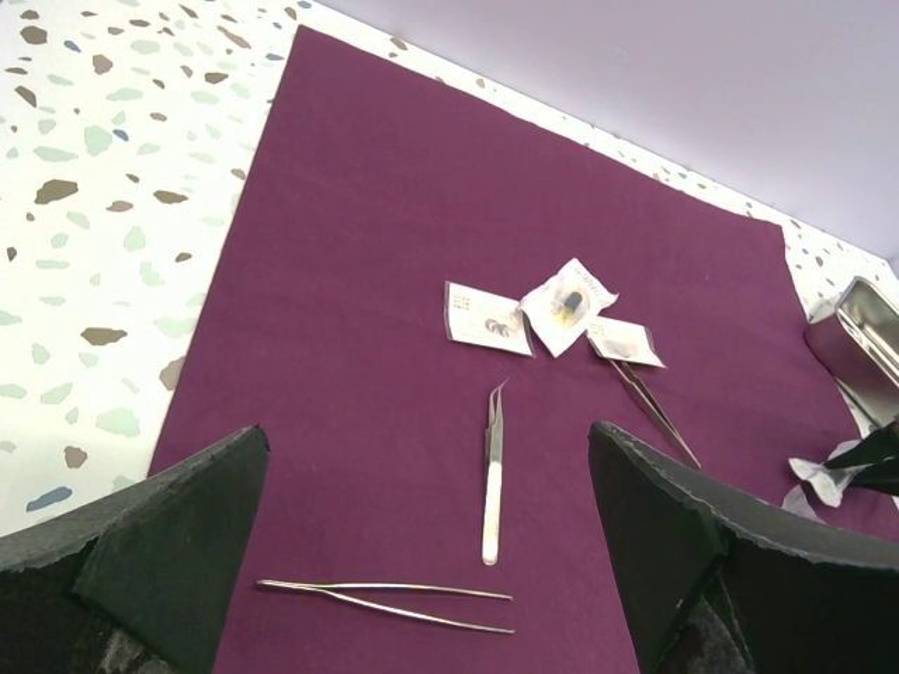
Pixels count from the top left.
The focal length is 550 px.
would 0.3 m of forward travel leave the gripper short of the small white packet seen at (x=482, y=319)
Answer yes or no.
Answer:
no
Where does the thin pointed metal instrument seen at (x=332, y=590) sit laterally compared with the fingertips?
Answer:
0.052 m left.
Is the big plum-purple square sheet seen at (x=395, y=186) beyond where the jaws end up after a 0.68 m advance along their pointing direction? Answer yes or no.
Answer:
no
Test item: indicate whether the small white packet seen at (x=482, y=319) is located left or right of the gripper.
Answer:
Easy: right.
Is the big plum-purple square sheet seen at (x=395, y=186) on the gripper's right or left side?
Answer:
Left, as far as I can tell.
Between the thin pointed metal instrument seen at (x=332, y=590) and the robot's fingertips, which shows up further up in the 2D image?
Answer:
In the 2D image, the robot's fingertips appear further up.
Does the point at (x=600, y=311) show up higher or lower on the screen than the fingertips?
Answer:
In the picture, the point at (x=600, y=311) appears higher than the fingertips.
